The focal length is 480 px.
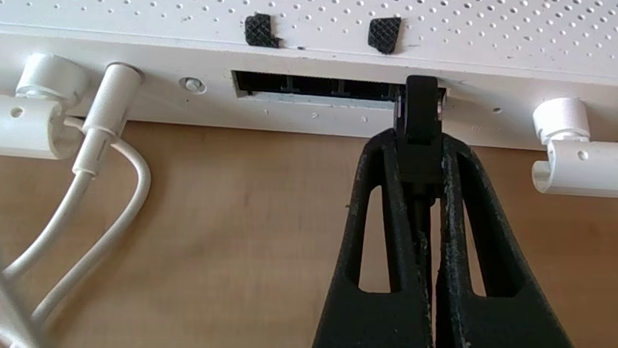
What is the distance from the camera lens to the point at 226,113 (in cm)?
14.0

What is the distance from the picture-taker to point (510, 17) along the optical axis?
118 millimetres

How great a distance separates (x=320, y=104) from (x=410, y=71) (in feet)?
0.090

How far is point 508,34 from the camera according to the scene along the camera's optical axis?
116mm

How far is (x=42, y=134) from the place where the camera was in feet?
0.382

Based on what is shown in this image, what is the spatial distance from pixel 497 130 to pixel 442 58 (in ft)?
0.112

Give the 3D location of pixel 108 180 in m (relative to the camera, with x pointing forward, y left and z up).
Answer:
(0.140, 0.054, -0.002)

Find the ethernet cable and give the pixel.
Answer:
[418,118]

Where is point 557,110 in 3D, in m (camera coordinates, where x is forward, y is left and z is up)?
(0.116, -0.064, 0.016)

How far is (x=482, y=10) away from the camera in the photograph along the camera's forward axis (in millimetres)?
119

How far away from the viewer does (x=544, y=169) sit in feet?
0.385

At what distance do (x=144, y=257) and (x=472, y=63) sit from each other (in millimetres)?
95

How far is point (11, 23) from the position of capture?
12.1cm

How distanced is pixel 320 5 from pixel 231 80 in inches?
1.15

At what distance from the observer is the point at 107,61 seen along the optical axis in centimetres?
12.5
